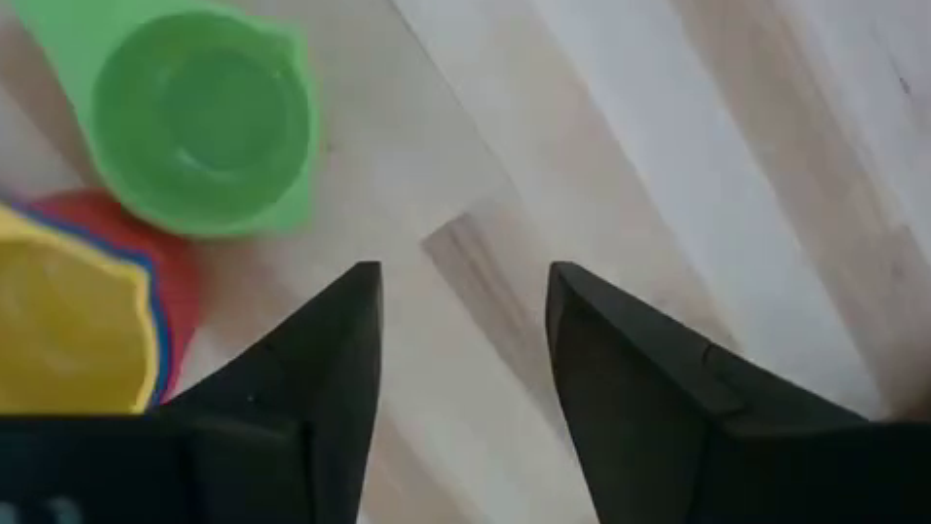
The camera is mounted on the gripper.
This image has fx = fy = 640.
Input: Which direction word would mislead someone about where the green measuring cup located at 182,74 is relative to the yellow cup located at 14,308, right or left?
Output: left
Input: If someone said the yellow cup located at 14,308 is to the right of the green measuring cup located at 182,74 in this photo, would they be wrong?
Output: yes
